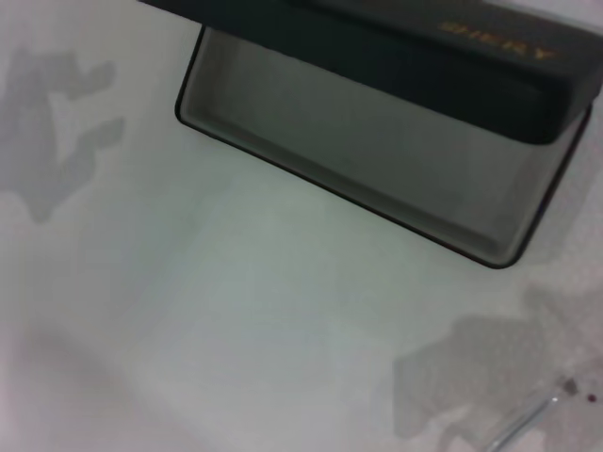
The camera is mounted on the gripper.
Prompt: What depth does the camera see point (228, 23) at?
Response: about 17.1 centimeters

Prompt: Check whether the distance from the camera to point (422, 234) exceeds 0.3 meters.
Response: no

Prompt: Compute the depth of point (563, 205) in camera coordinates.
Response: about 19.7 centimeters

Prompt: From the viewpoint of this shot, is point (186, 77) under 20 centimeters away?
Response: no

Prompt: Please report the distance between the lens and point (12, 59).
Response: about 33.0 centimeters

